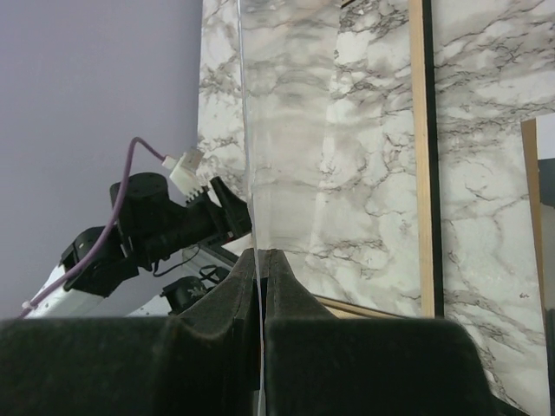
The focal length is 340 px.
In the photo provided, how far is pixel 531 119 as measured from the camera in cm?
29.0

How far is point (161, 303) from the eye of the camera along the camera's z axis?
575 millimetres

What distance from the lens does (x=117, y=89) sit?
28.87 inches

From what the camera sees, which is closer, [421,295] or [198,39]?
[421,295]

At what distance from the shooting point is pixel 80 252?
430 millimetres

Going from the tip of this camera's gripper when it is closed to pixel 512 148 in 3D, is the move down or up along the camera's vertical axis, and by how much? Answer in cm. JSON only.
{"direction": "up", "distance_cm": 7.5}

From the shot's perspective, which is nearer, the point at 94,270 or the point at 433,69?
the point at 433,69

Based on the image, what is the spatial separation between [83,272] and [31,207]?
376mm

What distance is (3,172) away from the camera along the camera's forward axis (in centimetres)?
63.9

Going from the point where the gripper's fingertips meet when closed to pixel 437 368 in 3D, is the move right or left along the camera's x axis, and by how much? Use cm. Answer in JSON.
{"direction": "right", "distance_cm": 2.0}

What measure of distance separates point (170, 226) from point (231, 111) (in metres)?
0.314

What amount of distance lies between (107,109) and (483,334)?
774mm

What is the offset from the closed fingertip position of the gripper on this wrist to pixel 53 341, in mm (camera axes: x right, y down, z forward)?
(-16, -7, -117)

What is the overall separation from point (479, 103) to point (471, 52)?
0.052 metres

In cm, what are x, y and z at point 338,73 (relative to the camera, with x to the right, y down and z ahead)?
(8.0, -18.5, 46.0)

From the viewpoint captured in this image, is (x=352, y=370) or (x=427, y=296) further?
(x=427, y=296)

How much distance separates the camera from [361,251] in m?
0.446

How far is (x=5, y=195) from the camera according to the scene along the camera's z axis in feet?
2.122

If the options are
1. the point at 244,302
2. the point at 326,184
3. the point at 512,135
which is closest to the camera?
the point at 244,302

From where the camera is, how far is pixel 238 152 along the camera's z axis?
0.665m

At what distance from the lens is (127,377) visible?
3.0cm

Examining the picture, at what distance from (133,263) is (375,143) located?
344 millimetres

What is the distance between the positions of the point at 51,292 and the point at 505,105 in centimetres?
55.3

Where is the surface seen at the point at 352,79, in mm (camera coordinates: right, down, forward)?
(95, -170, 442)

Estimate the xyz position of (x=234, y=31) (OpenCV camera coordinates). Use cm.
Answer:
(-8.8, -34.7, 65.7)

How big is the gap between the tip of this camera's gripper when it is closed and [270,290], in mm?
56

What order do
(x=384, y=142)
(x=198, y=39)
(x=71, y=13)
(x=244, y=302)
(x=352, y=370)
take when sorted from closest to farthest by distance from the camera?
(x=352, y=370)
(x=244, y=302)
(x=384, y=142)
(x=71, y=13)
(x=198, y=39)
